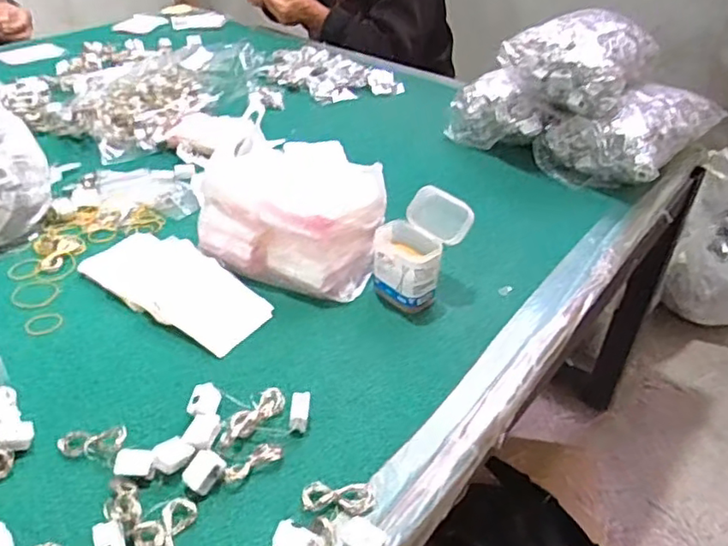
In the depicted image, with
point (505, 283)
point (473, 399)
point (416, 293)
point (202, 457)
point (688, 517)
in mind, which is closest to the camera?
point (202, 457)

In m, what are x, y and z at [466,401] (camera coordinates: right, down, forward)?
(0.086, 0.109, 0.525)

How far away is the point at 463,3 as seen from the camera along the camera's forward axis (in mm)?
1856

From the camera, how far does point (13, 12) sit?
1276mm

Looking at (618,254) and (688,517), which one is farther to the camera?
(688,517)

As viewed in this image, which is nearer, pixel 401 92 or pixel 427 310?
pixel 427 310

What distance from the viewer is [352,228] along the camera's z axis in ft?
2.068

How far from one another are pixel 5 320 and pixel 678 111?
0.874 metres

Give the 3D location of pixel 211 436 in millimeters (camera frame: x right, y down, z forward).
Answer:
(-116, 125, 476)

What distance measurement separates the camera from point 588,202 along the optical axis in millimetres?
838

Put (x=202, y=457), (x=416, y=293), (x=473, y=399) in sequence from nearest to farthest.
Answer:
(x=202, y=457), (x=473, y=399), (x=416, y=293)

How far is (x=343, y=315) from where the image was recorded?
616mm

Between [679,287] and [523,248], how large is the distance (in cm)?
93.3

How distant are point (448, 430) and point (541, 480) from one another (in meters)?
0.485

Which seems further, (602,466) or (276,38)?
(276,38)

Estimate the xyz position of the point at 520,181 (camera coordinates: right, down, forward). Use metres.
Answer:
(0.219, -0.129, 0.871)

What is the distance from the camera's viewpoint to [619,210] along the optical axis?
0.809m

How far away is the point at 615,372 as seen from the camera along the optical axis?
125.0 cm

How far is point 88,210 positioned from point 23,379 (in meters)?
0.273

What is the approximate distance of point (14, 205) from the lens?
0.676 metres

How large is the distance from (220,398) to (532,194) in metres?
0.530

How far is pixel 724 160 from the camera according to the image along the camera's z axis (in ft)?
4.518

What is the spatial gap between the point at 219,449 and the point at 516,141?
62.1 centimetres
